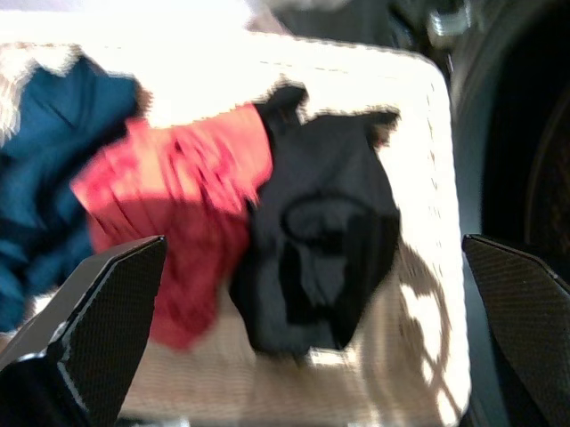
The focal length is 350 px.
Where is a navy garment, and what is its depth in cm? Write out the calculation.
Pixel: (325, 222)
Endpoints: (251, 216), (397, 237)
Apparent span = √((397 - 251)² + (237 - 216)²) = 148 px
Physical span ≈ 12.7 cm
Depth = focal length × physical span / apparent span = 350 × 12.7 / 148 = 30.0 cm
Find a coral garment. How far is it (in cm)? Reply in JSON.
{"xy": [181, 182], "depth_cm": 27.3}
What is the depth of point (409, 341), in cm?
29.2
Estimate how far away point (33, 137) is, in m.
0.288
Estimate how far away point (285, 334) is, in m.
0.282
